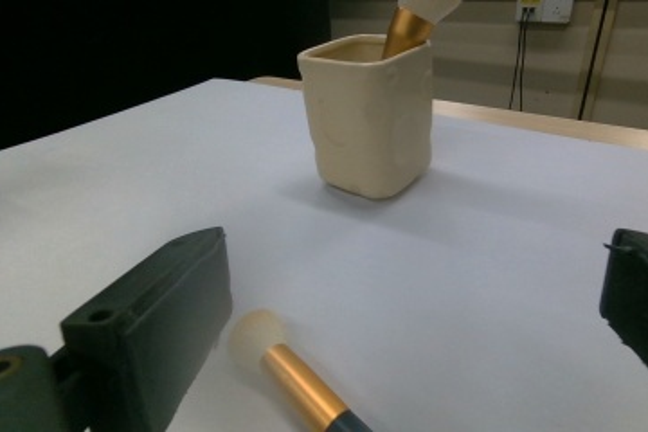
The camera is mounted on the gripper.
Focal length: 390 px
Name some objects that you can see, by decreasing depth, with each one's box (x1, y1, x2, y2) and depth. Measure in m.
beige ceramic cup: [297, 34, 432, 200]; 0.266 m
makeup brush: [229, 310, 371, 432]; 0.183 m

